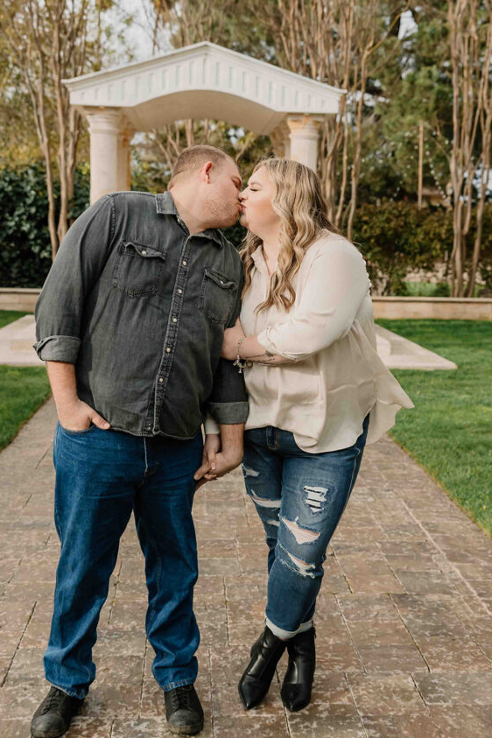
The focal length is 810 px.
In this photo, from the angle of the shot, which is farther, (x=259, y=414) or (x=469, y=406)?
(x=469, y=406)

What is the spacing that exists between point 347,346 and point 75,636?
1255 millimetres

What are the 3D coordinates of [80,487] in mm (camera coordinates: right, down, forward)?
(-497, 354, 2423)

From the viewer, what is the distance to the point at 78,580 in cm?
250

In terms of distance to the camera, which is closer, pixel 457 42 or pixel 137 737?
pixel 137 737

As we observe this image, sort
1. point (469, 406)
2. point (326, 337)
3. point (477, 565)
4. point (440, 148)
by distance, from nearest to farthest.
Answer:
point (326, 337) < point (477, 565) < point (469, 406) < point (440, 148)

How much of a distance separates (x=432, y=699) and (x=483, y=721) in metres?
0.19

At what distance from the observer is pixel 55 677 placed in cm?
258

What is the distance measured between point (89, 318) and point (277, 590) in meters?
1.07

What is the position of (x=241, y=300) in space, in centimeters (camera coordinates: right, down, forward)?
(-2, -22, 265)

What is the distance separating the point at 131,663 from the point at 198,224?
5.38 feet

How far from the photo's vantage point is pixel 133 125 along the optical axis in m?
11.5

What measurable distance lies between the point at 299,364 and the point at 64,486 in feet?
2.67

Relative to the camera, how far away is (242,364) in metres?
2.56

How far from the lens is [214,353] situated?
2.52 meters

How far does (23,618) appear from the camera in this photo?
131 inches

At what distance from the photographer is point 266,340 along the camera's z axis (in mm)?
2437

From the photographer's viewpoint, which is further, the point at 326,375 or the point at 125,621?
the point at 125,621

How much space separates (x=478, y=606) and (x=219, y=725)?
4.75ft

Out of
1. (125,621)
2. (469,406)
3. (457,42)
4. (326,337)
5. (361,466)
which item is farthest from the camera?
(457,42)

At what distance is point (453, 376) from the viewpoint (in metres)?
9.17

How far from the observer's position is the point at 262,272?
2.61 m

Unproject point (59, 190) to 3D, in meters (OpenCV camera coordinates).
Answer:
(-3.79, -3.62, 16.31)
